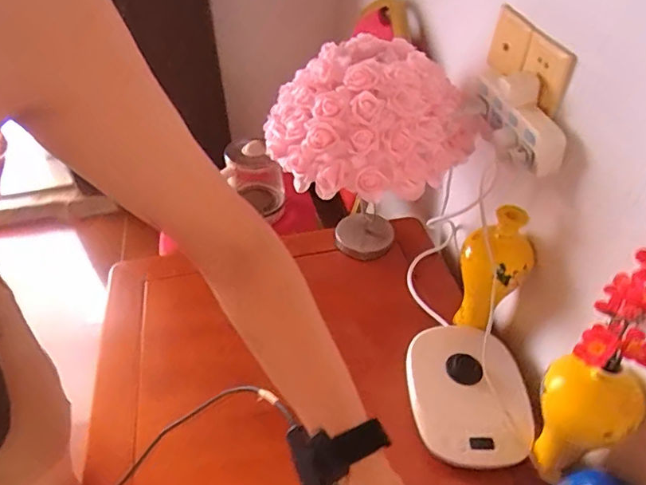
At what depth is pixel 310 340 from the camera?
0.377 meters

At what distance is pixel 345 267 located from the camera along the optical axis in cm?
94.9

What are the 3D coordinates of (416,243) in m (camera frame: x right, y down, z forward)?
(0.191, 0.003, 1.006)

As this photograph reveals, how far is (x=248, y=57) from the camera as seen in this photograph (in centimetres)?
169.8

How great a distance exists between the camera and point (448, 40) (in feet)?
3.242

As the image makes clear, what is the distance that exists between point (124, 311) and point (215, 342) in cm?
24.8

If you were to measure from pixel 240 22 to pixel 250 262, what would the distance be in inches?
60.45

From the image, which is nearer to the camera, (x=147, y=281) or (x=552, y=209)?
(x=552, y=209)

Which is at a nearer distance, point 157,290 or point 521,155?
point 521,155

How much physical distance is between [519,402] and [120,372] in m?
0.625

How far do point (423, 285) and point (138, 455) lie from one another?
21.33 inches

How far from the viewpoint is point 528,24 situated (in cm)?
65.1

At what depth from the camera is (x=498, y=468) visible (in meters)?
0.644

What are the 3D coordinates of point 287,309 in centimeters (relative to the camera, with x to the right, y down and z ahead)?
(-2.7, 5.2, 37.7)

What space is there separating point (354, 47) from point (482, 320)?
18.56 inches

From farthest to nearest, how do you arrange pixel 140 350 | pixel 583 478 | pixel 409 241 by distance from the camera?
pixel 409 241
pixel 140 350
pixel 583 478

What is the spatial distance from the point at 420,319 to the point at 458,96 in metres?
0.368

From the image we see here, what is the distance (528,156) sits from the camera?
0.634 meters

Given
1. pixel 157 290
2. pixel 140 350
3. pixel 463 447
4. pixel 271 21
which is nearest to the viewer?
pixel 463 447

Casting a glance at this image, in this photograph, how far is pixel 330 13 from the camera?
142.0cm

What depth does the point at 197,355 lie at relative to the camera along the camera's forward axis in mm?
757

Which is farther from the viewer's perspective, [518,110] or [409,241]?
[409,241]

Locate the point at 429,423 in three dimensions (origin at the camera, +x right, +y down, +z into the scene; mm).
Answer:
(150, 254, 685)
